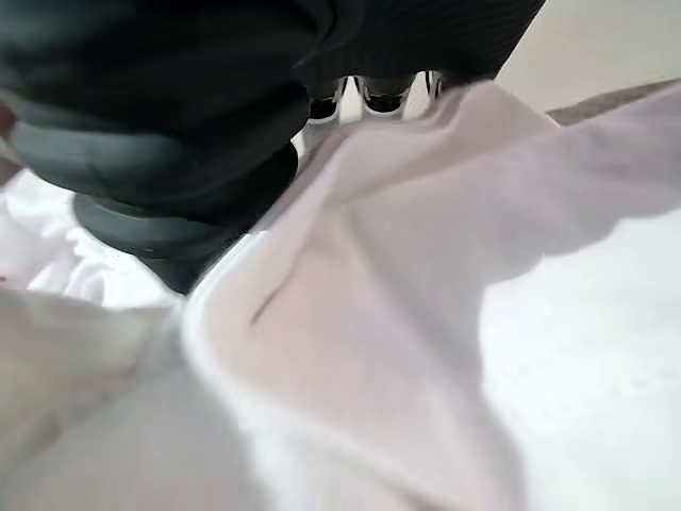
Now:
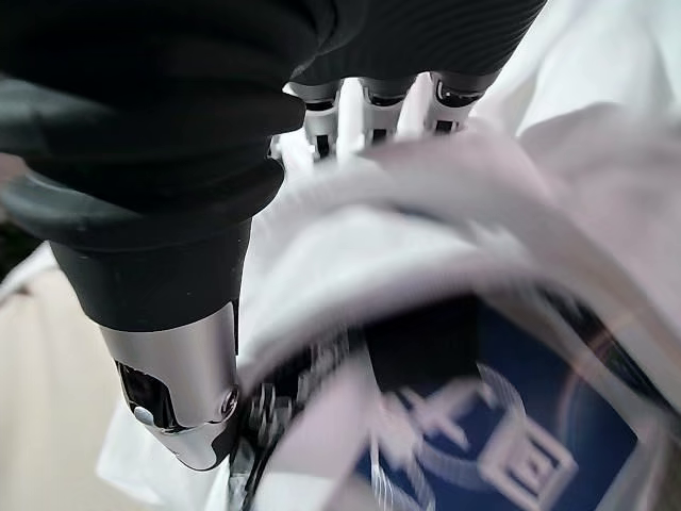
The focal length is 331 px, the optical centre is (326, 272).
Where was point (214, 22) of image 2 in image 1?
on the gripper
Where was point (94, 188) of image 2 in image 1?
on the gripper
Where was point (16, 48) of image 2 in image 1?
on the gripper
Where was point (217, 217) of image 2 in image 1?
on the gripper
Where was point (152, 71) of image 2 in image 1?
on the gripper
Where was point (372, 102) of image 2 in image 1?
on the gripper
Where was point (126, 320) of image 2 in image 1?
on the gripper
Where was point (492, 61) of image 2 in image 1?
on the gripper
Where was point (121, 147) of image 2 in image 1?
on the gripper
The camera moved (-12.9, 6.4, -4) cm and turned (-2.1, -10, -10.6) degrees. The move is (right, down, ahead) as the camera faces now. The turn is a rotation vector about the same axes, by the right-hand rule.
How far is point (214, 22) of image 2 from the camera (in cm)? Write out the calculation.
Same point in image 1: it moves with the camera, so can't triangulate
Depth by eye ≈ 4.0 cm
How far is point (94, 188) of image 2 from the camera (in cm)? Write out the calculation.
Same point in image 1: it moves with the camera, so can't triangulate
Depth by eye ≈ 4.5 cm
